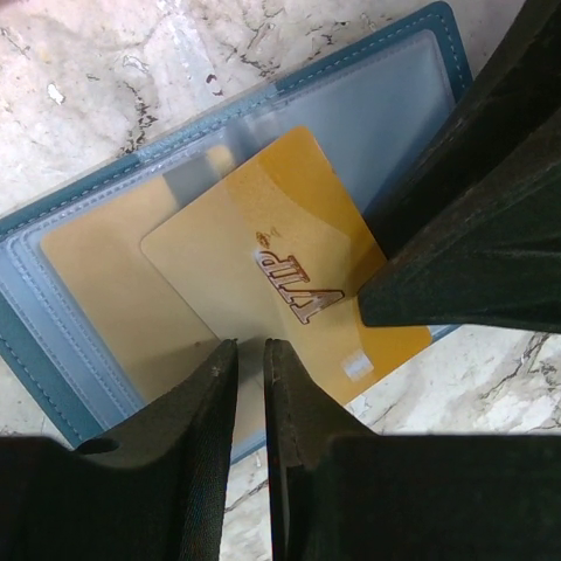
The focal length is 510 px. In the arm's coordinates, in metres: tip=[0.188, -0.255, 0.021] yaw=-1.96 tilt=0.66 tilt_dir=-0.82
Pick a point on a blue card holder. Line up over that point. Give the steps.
Blue card holder: pixel (372, 98)
Where the gripper would land: (248, 346)
Gap right in the image ~ 0.041 m
Gap up in the image ~ 0.071 m
Image right, in the arm's axes = (cos(yaw), sin(yaw)) = (cos(-1.96), sin(-1.96)) = (-0.379, -0.925)
Image up, in the arm's axes = (-sin(yaw), cos(yaw)) = (0.925, -0.379)
Move = gap right * image right + gap up * image up = 0.041 * (-0.379, -0.925) + 0.071 * (0.925, -0.379) = (0.050, -0.065) m
Target = tip + move = (0.188, -0.255) + (0.050, -0.065) = (0.238, -0.320) m
Distance to move = sqrt(0.050**2 + (-0.065)**2) = 0.082 m
Lined up already (within 0.02 m)? 0.082 >= 0.02, so no
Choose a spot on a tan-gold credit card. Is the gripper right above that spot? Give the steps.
Tan-gold credit card: pixel (265, 254)
Where the gripper would land: (248, 346)
Gap right in the image ~ 0.005 m
Gap up in the image ~ 0.028 m
Image right, in the arm's axes = (cos(yaw), sin(yaw)) = (cos(-1.96), sin(-1.96)) = (-0.379, -0.925)
Image up, in the arm's axes = (-sin(yaw), cos(yaw)) = (0.925, -0.379)
Move = gap right * image right + gap up * image up = 0.005 * (-0.379, -0.925) + 0.028 * (0.925, -0.379) = (0.024, -0.015) m
Target = tip + move = (0.188, -0.255) + (0.024, -0.015) = (0.212, -0.270) m
Distance to move = sqrt(0.024**2 + (-0.015)**2) = 0.028 m
Lined up (within 0.02 m)? 0.028 >= 0.02, so no
